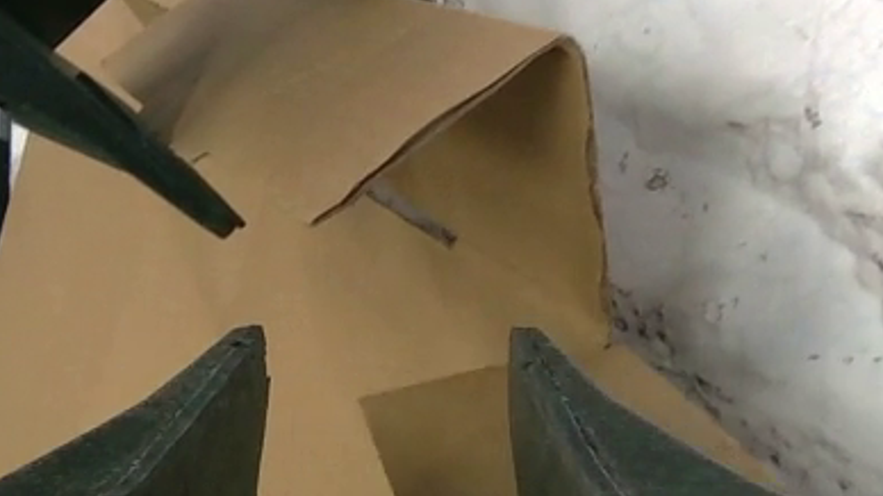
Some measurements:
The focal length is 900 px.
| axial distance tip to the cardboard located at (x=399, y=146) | 3 cm. |
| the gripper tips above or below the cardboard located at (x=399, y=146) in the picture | Below. |
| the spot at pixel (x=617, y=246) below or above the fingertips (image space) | Above. |
